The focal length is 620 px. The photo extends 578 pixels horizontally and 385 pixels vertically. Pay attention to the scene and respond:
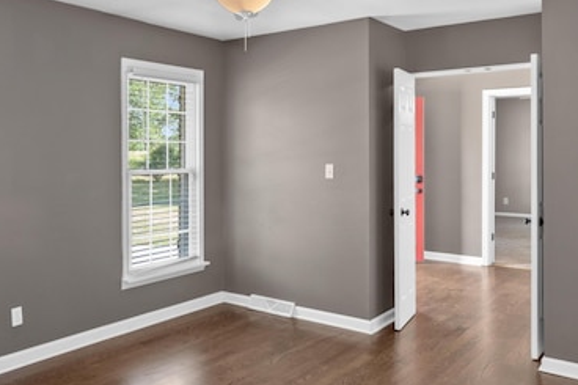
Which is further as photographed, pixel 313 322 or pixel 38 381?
pixel 313 322

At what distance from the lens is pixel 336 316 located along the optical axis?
5160 millimetres

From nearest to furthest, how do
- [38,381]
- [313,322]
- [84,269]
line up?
1. [38,381]
2. [84,269]
3. [313,322]

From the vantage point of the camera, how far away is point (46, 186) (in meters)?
4.11

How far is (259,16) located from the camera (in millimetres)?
4791

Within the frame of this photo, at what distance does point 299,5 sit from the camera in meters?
4.47

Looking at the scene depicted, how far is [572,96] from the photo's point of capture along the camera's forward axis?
413cm

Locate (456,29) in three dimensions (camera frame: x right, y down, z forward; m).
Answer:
(1.31, -1.29, 5.29)

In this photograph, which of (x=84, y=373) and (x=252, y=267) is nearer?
(x=84, y=373)

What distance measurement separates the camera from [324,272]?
17.2 feet

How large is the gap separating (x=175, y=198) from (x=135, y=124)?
2.53ft

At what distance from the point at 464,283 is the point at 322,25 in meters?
3.39

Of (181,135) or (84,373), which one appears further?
(181,135)

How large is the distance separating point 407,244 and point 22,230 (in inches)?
119

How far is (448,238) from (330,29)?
13.8ft

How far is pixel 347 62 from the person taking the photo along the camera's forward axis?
5.07 metres

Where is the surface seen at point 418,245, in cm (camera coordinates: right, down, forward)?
(168, 72, 841)

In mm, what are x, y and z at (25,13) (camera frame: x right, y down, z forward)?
(-1702, -1158, 3977)

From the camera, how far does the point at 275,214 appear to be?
5506 millimetres

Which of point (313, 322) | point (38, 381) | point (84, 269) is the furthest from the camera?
point (313, 322)

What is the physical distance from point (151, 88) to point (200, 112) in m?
0.58

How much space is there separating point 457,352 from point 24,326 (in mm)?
3035

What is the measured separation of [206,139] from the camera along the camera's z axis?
5609mm
